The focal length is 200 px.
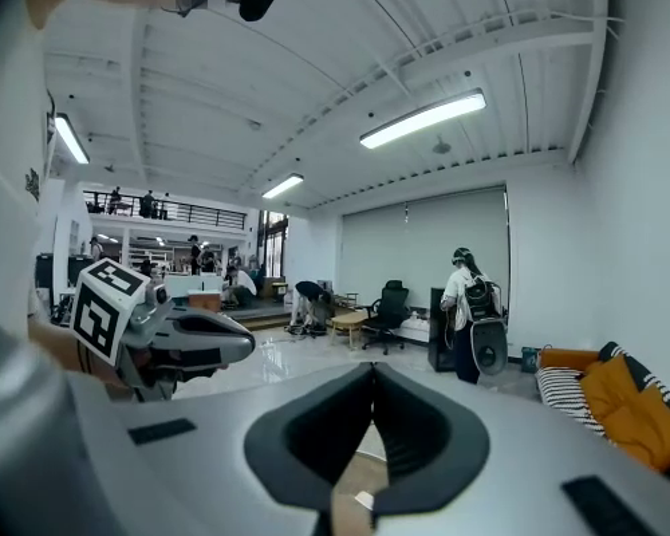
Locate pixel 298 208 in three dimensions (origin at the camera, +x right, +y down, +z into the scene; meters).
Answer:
(-1.022, -1.603, 5.413)

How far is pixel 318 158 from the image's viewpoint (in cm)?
296.9

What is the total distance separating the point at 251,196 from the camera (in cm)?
466.3

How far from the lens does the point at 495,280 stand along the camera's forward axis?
2.456 m

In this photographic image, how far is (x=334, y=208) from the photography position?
5.004 m

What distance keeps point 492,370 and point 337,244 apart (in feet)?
13.661

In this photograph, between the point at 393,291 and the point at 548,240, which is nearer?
the point at 548,240

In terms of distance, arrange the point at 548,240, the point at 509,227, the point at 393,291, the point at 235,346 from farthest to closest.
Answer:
the point at 393,291, the point at 509,227, the point at 548,240, the point at 235,346

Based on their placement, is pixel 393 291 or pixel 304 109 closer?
pixel 304 109

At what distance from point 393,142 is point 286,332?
3980mm

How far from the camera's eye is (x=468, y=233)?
9.191 feet

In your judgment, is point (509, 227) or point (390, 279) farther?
point (390, 279)

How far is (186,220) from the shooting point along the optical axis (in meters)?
5.995

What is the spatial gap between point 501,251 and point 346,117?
2.784 metres

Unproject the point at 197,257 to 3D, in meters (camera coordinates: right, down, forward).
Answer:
(-3.665, -0.254, 5.045)

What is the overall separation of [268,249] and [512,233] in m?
6.170

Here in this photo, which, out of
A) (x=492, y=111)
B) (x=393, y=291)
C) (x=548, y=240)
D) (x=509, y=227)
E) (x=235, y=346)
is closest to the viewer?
(x=235, y=346)

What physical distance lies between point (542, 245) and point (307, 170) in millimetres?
3858

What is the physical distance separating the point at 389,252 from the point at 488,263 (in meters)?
1.895

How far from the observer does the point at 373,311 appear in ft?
12.524

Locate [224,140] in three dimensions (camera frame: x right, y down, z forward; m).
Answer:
(-1.600, -1.747, 2.456)

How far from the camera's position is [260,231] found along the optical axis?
20.718ft

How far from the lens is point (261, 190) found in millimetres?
4145
